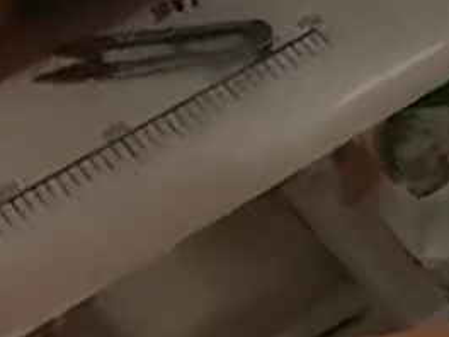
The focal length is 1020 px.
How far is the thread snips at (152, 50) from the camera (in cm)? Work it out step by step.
Edge pixels: (37, 74), (271, 45)
True span ≈ 10.3 cm
Span in pixels = sqrt((271 - 37)^2 + (74 - 45)^2) = 236 px
Distance = focal length * true span / span in pixels = 1020 * 10.3 / 236 = 44.5 cm
